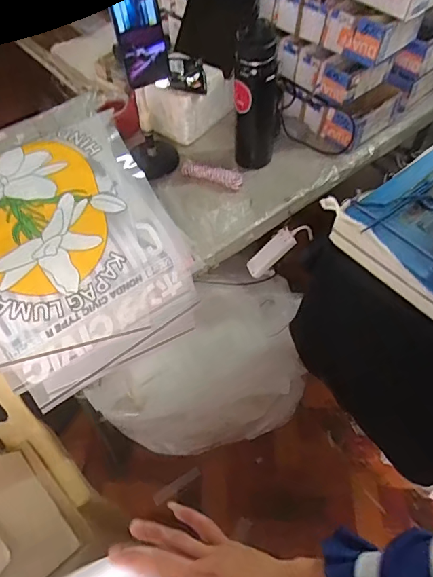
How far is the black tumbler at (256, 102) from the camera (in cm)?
86.6
